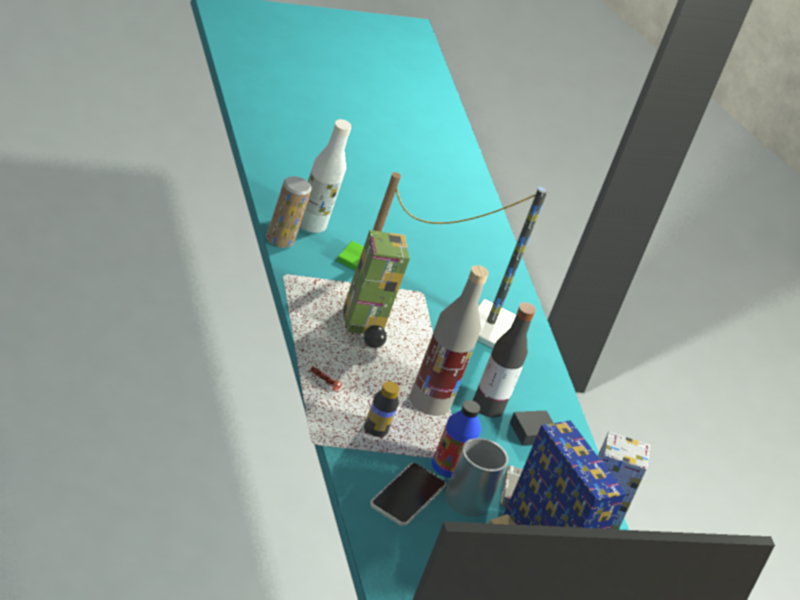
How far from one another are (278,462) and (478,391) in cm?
122.7

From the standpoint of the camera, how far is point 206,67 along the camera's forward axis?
6.940 metres

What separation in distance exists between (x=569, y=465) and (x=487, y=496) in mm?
215

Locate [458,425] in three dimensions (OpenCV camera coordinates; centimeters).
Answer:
(9.9, 21.1, 447.8)

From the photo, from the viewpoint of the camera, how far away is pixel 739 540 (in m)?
4.082

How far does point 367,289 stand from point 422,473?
1.248ft

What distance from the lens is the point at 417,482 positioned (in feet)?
14.737

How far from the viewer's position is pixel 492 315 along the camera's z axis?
4.867 metres

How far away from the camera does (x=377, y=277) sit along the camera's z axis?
469.2 cm

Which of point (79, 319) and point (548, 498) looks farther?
point (79, 319)

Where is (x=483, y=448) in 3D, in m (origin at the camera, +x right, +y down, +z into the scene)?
(0.141, 0.250, 4.481)

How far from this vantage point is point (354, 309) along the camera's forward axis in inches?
186.39

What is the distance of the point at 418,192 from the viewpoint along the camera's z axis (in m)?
5.166

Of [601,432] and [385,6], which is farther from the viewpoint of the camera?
[385,6]

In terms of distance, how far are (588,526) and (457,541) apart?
1.366 ft

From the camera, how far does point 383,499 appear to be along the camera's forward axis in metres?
4.434

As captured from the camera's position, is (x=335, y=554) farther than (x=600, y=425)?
No
